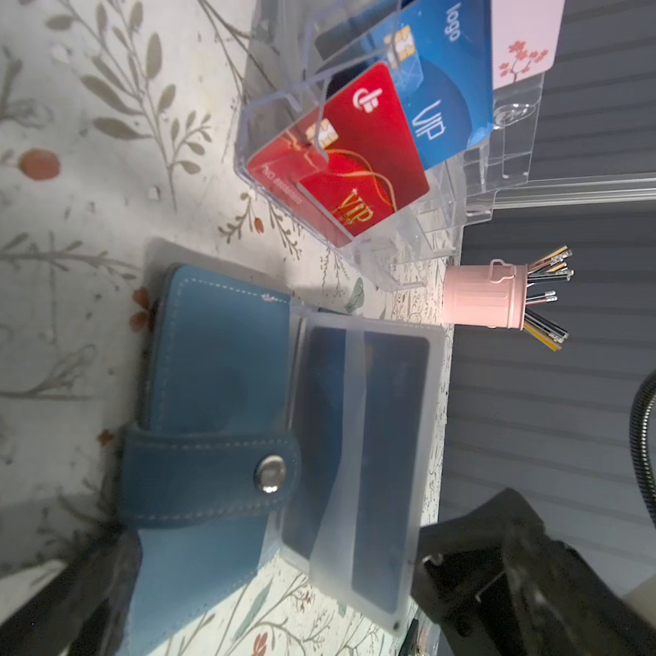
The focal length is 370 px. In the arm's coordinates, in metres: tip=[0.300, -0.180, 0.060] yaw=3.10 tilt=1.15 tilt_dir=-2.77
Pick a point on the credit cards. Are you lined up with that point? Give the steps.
Credit cards: at (390, 432)
Where the gripper would land, going straight down: (256, 522)
Offset right in the image ≈ 0.041 m
Offset up in the image ≈ 0.014 m
Image right, in the arm's axes = (cos(yaw), sin(yaw)) = (cos(3.10), sin(3.10)) = (-0.999, 0.042)
Image up, in the arm's axes = (-sin(yaw), cos(yaw)) = (-0.042, -0.999)
Move = offset right × image right + offset up × image up = 0.041 × (-0.999, 0.042) + 0.014 × (-0.042, -0.999) = (-0.042, -0.012) m
New position = tip + move = (0.300, -0.180) + (-0.042, -0.012) = (0.258, -0.192) m
Distance to move = √((-0.042)² + (-0.012)²) = 0.044 m
Lined up (within 0.02 m)? 0.044 ≥ 0.02, so no
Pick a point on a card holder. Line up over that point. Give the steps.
Card holder: at (218, 398)
Where the gripper would land, going straight down: (256, 522)
Offset right in the image ≈ 0.003 m
Offset up in the image ≈ 0.030 m
Image right, in the arm's axes = (cos(yaw), sin(yaw)) = (cos(3.10), sin(3.10)) = (-0.999, 0.042)
Image up, in the arm's axes = (-sin(yaw), cos(yaw)) = (-0.042, -0.999)
Move = offset right × image right + offset up × image up = 0.003 × (-0.999, 0.042) + 0.030 × (-0.042, -0.999) = (-0.004, -0.030) m
New position = tip + move = (0.300, -0.180) + (-0.004, -0.030) = (0.296, -0.210) m
Distance to move = √((-0.004)² + (-0.030)²) = 0.030 m
Lined up already (within 0.02 m)? 0.030 ≥ 0.02, so no
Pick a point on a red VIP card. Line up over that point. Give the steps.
Red VIP card: at (362, 147)
Where the gripper would land, going straight down: (256, 522)
Offset right in the image ≈ 0.057 m
Offset up in the image ≈ 0.110 m
Image right, in the arm's axes = (cos(yaw), sin(yaw)) = (cos(3.10), sin(3.10)) = (-0.999, 0.042)
Image up, in the arm's axes = (-sin(yaw), cos(yaw)) = (-0.042, -0.999)
Move = offset right × image right + offset up × image up = 0.057 × (-0.999, 0.042) + 0.110 × (-0.042, -0.999) = (-0.062, -0.107) m
New position = tip + move = (0.300, -0.180) + (-0.062, -0.107) = (0.238, -0.287) m
Distance to move = √((-0.062)² + (-0.107)²) = 0.124 m
Lined up already (within 0.02 m)? 0.124 ≥ 0.02, so no
